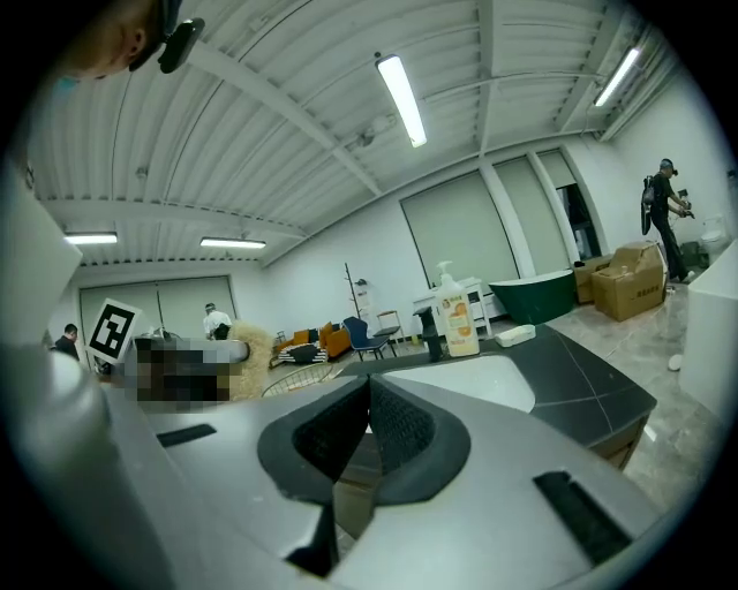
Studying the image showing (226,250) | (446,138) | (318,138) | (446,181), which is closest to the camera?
(318,138)

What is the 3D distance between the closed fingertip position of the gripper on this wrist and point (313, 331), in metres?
4.33

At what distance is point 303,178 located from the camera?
229.4 cm

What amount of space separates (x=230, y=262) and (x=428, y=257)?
5.07m

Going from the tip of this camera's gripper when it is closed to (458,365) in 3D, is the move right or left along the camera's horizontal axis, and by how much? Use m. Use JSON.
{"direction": "right", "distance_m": 0.304}

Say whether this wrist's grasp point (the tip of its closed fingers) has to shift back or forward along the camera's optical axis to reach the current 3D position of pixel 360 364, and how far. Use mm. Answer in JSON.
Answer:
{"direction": "forward", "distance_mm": 634}

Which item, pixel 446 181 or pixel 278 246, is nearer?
pixel 446 181

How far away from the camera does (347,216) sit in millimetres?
3656

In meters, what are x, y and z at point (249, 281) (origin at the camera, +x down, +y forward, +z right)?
(-0.296, 4.563, -3.476)

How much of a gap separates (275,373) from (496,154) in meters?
6.24

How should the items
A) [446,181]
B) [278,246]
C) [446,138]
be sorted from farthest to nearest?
[278,246]
[446,181]
[446,138]

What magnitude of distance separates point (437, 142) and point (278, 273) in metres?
4.83

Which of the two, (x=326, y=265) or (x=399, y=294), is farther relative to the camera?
(x=326, y=265)

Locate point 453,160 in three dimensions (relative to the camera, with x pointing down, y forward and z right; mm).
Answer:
(-2294, 2439, 1503)

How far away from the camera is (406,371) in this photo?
0.59m

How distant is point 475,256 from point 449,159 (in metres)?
1.79

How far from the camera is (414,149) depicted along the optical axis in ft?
7.42

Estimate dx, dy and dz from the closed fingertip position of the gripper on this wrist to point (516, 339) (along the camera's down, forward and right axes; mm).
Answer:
(95, 330, 469)

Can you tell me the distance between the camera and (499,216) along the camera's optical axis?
249.6cm

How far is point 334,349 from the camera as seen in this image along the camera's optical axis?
128.54 inches

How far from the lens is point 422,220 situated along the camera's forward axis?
10.145ft

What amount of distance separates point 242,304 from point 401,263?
431.6cm

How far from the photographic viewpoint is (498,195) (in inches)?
94.01

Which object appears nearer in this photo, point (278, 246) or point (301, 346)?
point (301, 346)

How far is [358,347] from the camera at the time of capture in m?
2.33

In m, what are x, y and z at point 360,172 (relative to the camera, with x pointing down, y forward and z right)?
(-1.812, 2.336, -0.111)

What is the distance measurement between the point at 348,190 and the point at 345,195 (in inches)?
5.84
